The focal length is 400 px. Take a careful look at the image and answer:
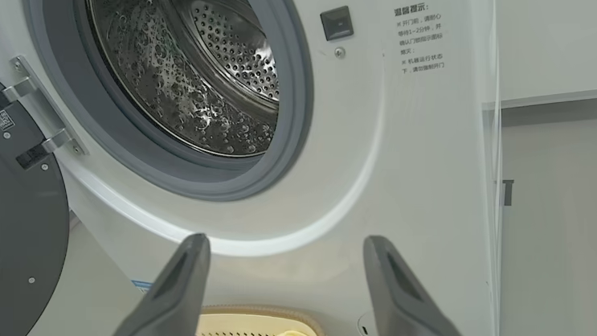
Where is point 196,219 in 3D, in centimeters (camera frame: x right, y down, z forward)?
(-13.4, 6.6, 50.4)

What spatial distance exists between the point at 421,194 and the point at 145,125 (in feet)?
1.135

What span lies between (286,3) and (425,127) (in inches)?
5.50

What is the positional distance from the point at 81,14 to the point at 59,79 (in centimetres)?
7.6

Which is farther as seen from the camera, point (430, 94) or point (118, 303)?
point (118, 303)

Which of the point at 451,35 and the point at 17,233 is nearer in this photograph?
the point at 451,35

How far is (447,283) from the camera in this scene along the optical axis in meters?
0.397

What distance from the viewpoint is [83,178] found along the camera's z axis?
512 mm

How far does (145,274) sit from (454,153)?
0.503m

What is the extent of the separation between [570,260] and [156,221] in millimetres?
605

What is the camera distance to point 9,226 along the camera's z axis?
1.408 feet

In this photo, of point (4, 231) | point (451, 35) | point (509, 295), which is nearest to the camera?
point (451, 35)

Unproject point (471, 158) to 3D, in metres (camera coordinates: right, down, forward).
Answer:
(0.130, -0.007, 0.315)

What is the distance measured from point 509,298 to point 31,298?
2.119 ft

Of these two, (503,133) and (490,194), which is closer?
(490,194)

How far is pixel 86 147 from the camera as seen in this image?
490 millimetres

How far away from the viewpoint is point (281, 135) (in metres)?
0.374

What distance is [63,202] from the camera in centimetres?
48.7

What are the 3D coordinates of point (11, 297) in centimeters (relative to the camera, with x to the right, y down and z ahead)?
(-34.6, 15.5, 43.5)

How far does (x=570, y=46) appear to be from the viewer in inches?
31.00

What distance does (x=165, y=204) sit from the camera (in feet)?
1.669

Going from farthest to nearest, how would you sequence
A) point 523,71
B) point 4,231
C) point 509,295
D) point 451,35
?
point 523,71
point 509,295
point 4,231
point 451,35

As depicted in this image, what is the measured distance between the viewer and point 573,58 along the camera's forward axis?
2.613ft
